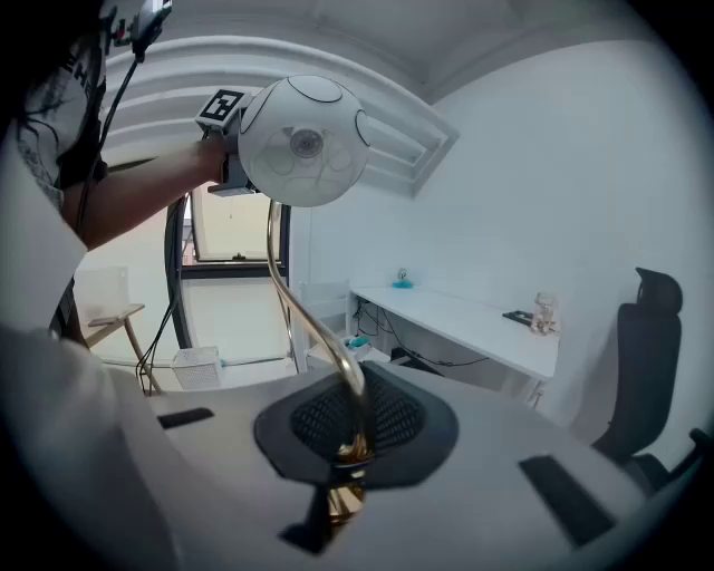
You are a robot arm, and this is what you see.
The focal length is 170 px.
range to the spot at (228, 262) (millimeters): 1191
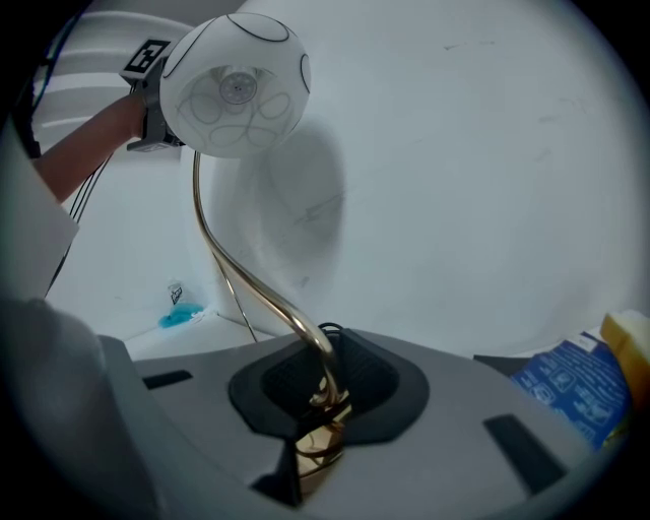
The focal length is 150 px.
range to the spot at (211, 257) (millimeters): 375
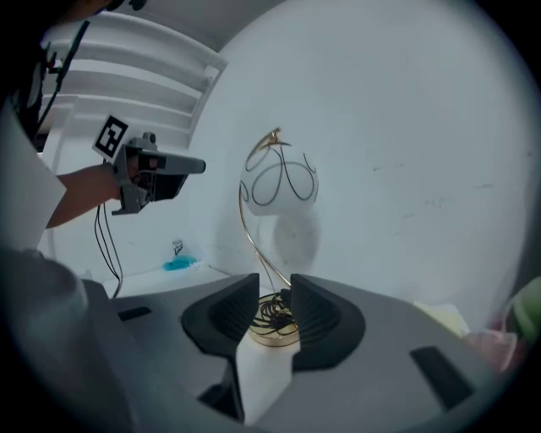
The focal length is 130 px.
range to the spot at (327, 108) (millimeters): 252
